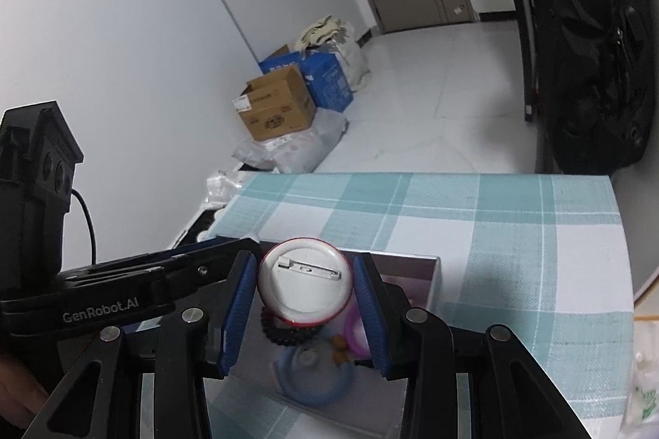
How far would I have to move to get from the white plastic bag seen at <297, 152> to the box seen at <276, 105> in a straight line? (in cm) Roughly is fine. Around 20 centimeters, point to point.
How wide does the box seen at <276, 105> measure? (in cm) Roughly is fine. Maybe 28 centimeters.
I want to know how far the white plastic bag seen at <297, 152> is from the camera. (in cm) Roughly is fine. Close to 104 centimeters.
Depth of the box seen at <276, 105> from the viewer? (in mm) Roughly 1057 millimeters from the viewpoint.
